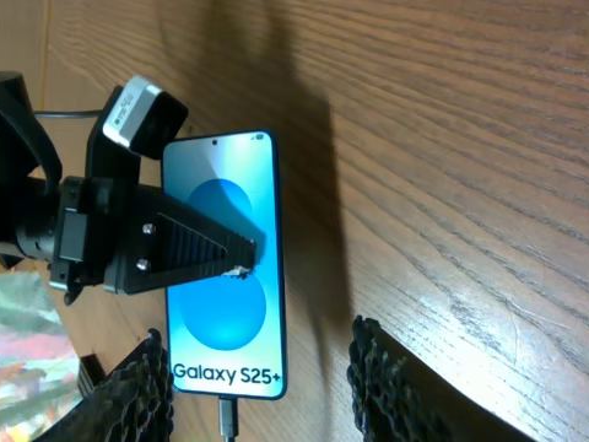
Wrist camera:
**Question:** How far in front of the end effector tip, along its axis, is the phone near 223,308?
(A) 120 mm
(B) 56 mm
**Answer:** A

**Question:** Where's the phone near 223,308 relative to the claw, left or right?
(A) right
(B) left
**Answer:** B

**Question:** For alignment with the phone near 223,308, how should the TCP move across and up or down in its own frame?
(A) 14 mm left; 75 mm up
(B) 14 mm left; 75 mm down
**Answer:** B

